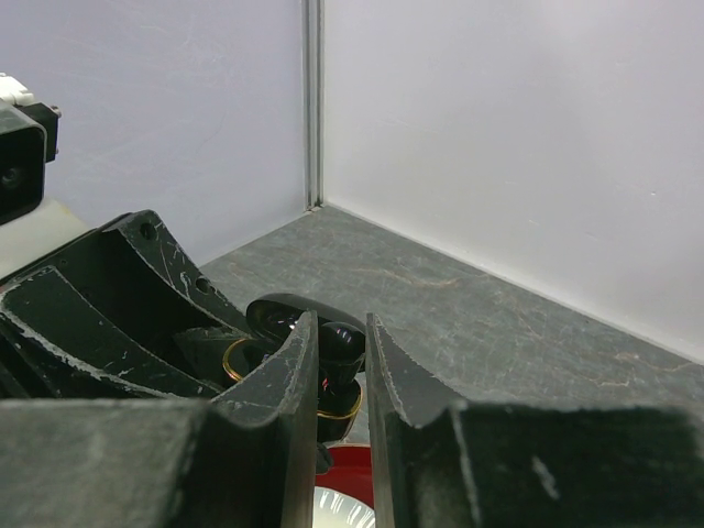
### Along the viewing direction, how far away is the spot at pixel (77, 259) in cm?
16.3 cm.

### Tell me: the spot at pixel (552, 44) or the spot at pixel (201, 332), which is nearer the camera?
The spot at pixel (201, 332).

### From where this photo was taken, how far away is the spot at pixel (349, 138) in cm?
86.1 cm.

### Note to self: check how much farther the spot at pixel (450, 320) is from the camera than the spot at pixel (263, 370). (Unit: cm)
54.1 cm.

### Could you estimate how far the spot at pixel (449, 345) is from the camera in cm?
59.2 cm.

